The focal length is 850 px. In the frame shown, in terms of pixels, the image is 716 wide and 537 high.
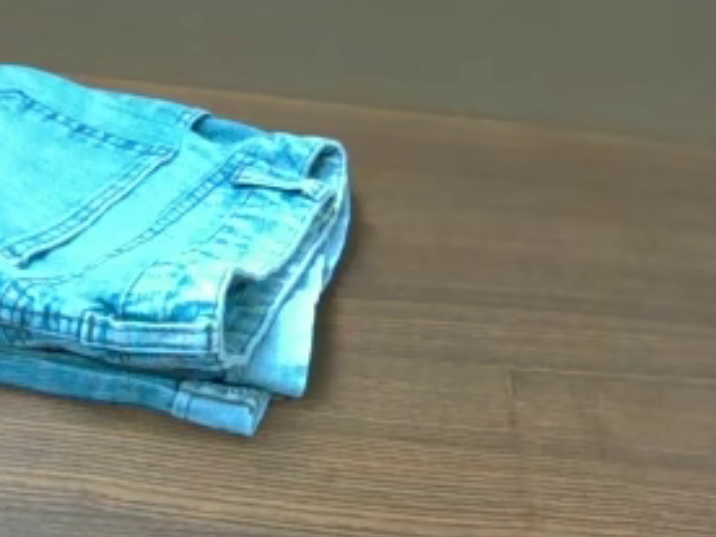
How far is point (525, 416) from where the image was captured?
1.199 feet

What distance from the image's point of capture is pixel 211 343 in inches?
12.06

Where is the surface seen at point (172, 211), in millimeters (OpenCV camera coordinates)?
(-91, -28, 408)

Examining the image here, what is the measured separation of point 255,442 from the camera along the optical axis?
336 millimetres

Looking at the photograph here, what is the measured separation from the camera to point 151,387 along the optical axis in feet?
1.104

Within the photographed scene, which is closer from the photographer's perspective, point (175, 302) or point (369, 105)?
point (175, 302)

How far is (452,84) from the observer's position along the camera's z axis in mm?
608

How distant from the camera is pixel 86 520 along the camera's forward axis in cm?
29.8

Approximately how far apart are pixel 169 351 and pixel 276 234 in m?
0.104

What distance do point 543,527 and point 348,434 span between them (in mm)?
82

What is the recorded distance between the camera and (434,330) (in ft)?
1.335

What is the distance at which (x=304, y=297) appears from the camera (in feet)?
1.250

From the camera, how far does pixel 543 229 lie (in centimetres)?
49.8

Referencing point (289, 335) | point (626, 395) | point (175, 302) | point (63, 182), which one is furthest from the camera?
point (63, 182)

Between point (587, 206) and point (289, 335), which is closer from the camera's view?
point (289, 335)

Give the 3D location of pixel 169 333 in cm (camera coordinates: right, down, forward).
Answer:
(-6.8, 2.3, 30.6)

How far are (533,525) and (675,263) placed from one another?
8.73 inches

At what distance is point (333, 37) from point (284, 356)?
316 millimetres

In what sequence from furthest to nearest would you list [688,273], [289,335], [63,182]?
[688,273] → [63,182] → [289,335]

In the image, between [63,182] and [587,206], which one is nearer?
[63,182]

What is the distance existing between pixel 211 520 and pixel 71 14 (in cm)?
42.1

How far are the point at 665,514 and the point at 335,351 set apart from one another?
0.150 metres

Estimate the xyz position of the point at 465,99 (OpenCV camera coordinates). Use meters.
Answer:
(0.079, -0.125, 0.614)
